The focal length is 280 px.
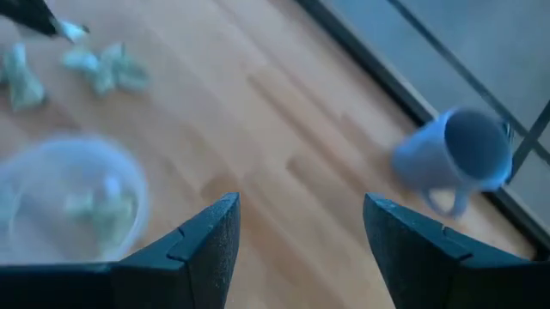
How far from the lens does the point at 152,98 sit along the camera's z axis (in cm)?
31.6

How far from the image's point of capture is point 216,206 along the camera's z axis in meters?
0.093

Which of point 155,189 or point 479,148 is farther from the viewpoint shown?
point 479,148

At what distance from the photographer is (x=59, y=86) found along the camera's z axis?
0.295 m

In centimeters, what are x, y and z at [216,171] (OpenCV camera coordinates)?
(-7.1, 1.8, 31.3)

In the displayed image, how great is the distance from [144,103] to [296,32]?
8.69 inches

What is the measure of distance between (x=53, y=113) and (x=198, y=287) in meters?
0.318

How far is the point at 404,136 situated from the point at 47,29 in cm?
41.1

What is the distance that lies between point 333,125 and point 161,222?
233 mm

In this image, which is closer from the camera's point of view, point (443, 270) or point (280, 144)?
point (443, 270)

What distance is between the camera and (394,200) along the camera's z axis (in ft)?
1.176

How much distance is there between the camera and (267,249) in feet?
1.000

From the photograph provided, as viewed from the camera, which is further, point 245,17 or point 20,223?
point 245,17

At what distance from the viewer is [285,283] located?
0.300 metres

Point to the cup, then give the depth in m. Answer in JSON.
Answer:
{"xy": [104, 210], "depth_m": 0.275}

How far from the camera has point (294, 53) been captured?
0.377m

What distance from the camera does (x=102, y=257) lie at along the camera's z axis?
0.866 ft

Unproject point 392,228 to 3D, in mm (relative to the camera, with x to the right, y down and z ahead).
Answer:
(34, 22, 84)
